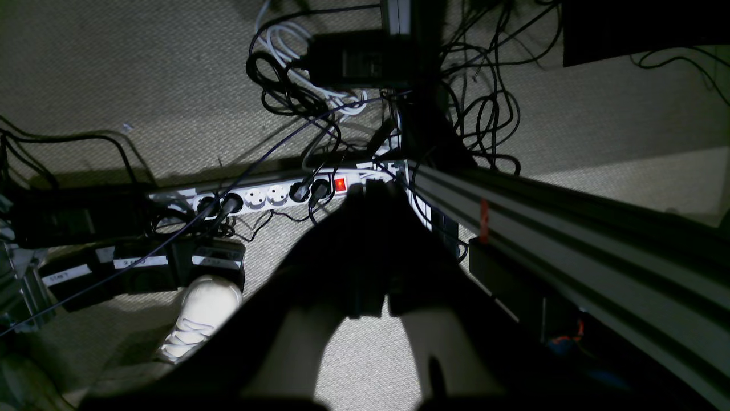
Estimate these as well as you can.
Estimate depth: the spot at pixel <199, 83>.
Around 22.5 inches
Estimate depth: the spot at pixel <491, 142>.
Around 28.2 inches
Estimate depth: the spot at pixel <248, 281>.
Around 28.3 inches
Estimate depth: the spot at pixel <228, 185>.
Around 23.0 inches
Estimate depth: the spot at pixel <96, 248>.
Around 23.3 inches
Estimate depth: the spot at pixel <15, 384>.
Around 25.3 inches
